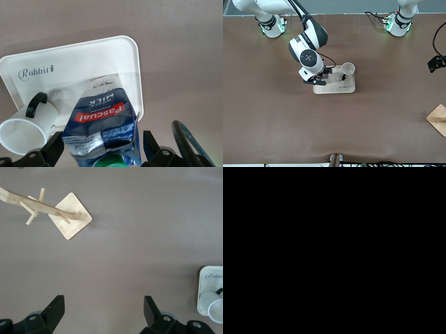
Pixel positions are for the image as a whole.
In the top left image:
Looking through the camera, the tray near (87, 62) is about 29 cm away.
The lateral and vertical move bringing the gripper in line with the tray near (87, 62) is 4 cm to the left and 9 cm up.
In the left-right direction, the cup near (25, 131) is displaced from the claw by 19 cm to the left.
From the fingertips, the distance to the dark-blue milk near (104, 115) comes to 3 cm.
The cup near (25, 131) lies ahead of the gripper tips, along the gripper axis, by 14 cm.
